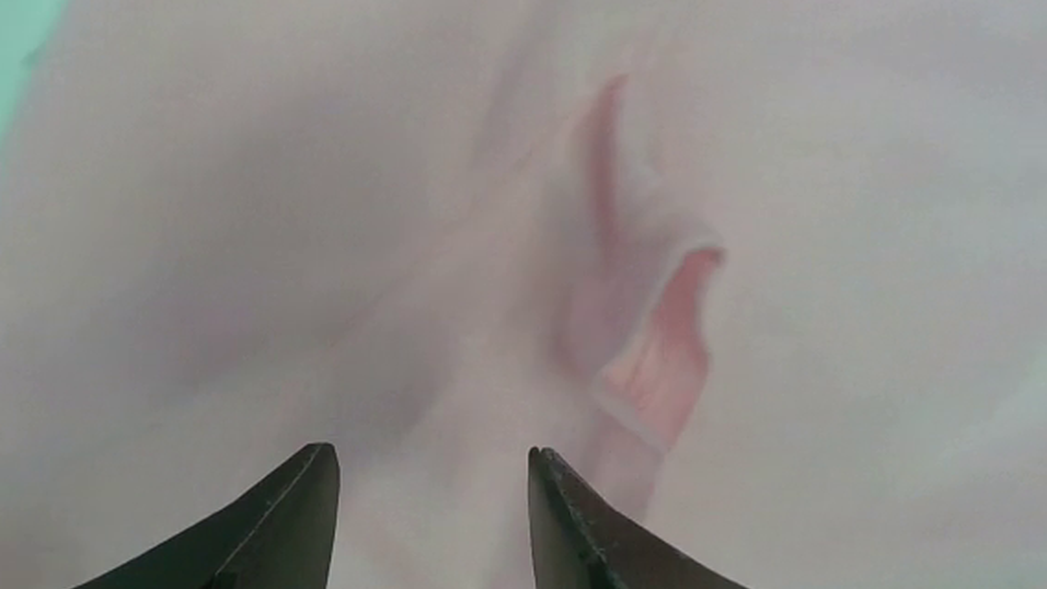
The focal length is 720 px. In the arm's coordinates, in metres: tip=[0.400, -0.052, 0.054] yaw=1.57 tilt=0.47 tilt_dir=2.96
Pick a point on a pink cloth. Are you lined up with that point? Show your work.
Pink cloth: at (374, 173)
Where the gripper would land: (421, 371)
Gap right in the image ≈ -0.010 m
Gap up in the image ≈ 0.051 m
Image right, in the arm's axes = (cos(yaw), sin(yaw)) = (cos(1.57), sin(1.57)) = (0.001, 1.000)
Image up, in the arm's axes = (-sin(yaw), cos(yaw)) = (-1.000, 0.001)
Move = gap right * image right + gap up * image up = -0.010 * (0.001, 1.000) + 0.051 * (-1.000, 0.001) = (-0.051, -0.010) m
New position = tip + move = (0.400, -0.052) + (-0.051, -0.010) = (0.349, -0.062) m
Length of the move = sqrt((-0.051)^2 + (-0.010)^2) = 0.052 m
Lined up (within 0.02 m)? 0.052 >= 0.02, so no
